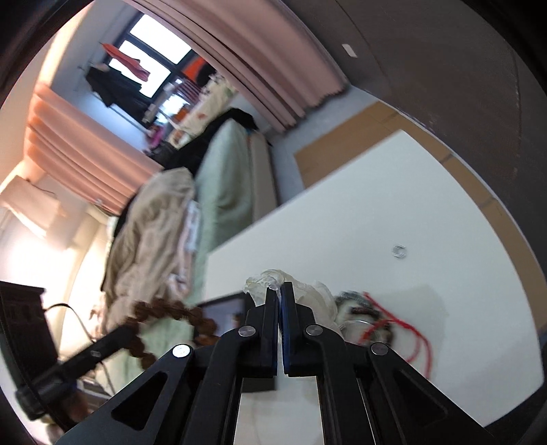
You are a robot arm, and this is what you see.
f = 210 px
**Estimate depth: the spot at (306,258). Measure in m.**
0.268

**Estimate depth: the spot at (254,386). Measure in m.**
0.186

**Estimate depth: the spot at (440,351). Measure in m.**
0.115

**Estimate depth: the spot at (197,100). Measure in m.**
1.874

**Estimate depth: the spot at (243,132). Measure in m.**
1.124

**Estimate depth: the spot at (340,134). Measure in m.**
1.086

